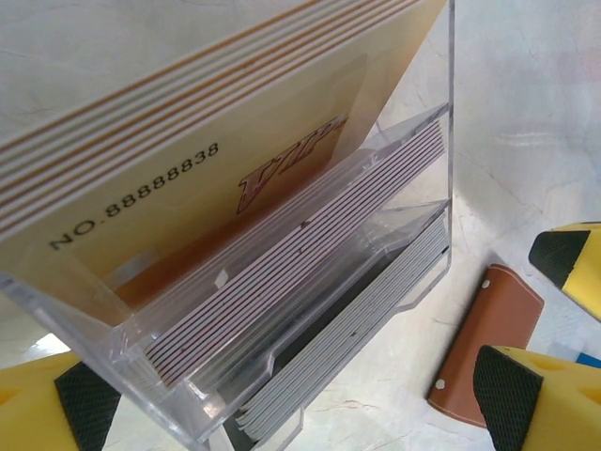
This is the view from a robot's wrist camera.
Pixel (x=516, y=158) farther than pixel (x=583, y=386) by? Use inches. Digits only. 6.8
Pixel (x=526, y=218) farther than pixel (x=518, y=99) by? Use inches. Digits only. 1.7
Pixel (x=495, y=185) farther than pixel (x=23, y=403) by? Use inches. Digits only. 6.7
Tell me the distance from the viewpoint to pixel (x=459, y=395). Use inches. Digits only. 9.2
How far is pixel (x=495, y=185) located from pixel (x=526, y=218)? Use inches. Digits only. 2.4
